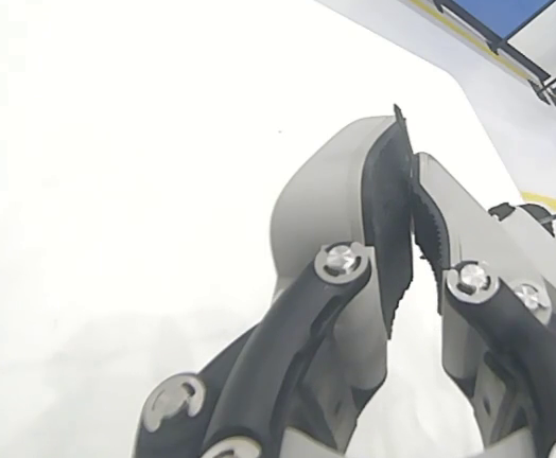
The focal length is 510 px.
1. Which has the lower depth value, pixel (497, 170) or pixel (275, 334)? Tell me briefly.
Pixel (275, 334) is nearer the lens.
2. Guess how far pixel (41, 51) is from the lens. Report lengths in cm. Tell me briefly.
29.6 cm from the camera.
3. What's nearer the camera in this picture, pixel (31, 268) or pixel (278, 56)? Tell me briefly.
Pixel (31, 268) is the nearer one.
